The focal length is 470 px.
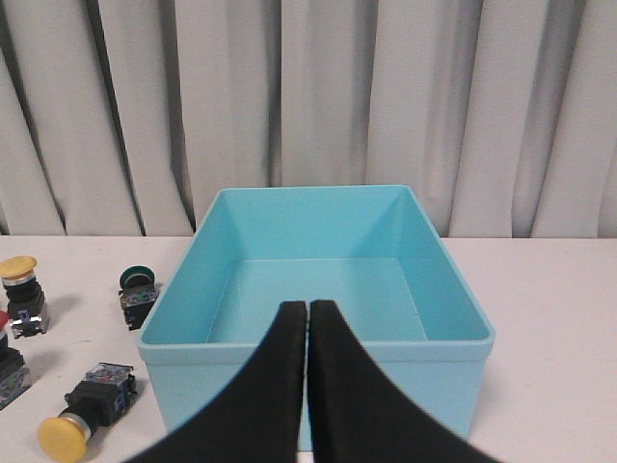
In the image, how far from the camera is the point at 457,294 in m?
0.376

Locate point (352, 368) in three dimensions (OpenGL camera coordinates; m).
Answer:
(0.007, -0.026, -0.082)

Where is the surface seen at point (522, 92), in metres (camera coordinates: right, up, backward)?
(0.248, 0.153, -0.563)

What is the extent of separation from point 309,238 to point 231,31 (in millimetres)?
264

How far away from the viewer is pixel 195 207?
2.188ft

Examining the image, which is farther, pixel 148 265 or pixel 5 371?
pixel 148 265

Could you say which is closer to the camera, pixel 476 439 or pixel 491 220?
pixel 476 439

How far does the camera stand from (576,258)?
2.031 feet

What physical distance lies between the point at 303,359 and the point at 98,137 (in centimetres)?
60.5

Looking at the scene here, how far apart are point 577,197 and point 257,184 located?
42.3 cm

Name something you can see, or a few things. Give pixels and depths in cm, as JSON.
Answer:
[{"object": "yellow button", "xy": [88, 406], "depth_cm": 36.3}]

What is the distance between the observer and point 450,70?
0.579 meters

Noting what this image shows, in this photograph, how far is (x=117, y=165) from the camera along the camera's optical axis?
0.634 metres

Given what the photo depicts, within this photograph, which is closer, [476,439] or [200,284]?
[476,439]

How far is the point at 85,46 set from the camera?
22.10 inches

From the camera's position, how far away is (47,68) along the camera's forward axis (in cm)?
56.9

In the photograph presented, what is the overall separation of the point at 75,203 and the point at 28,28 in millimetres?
231

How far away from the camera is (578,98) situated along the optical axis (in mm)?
562
